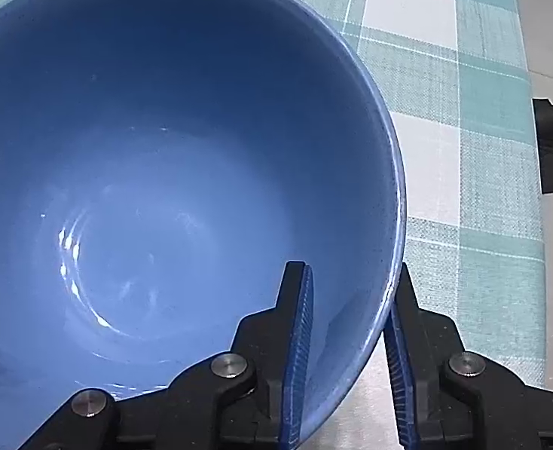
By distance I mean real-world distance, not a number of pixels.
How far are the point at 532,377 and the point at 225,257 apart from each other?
17.5cm

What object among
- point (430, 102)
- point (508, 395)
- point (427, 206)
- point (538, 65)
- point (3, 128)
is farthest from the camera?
point (538, 65)

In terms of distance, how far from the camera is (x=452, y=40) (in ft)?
1.042

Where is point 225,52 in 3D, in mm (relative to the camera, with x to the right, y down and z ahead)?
(-20, -62, 159)

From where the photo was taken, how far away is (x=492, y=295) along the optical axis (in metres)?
0.236

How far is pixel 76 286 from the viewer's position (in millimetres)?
181

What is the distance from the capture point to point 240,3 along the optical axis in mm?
145

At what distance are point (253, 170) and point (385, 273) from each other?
84mm

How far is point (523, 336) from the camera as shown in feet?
0.741

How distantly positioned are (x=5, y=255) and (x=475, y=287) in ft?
0.759

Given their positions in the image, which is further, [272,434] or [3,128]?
[3,128]

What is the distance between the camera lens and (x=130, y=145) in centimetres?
18.7

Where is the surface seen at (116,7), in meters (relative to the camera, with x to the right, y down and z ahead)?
(-0.063, -0.078, 0.153)

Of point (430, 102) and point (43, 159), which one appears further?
point (430, 102)

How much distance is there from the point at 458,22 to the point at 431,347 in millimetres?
326

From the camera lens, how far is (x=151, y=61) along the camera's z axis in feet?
0.553

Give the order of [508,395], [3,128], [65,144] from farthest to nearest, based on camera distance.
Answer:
[65,144]
[3,128]
[508,395]

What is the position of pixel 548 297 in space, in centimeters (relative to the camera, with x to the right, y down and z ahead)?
(46.6, 14.0, 70.0)

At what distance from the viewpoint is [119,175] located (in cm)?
18.9

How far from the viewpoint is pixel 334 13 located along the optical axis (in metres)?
0.321

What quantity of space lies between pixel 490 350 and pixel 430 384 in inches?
6.80

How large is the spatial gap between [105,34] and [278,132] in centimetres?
7.8

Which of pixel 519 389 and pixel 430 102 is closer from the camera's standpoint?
pixel 519 389
